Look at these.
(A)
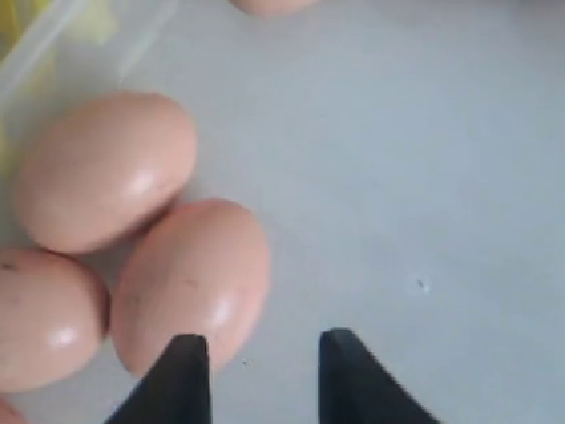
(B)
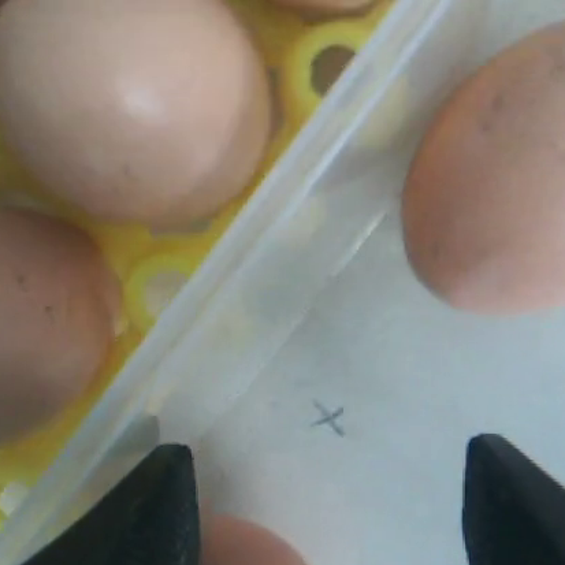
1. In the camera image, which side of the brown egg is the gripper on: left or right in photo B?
Left
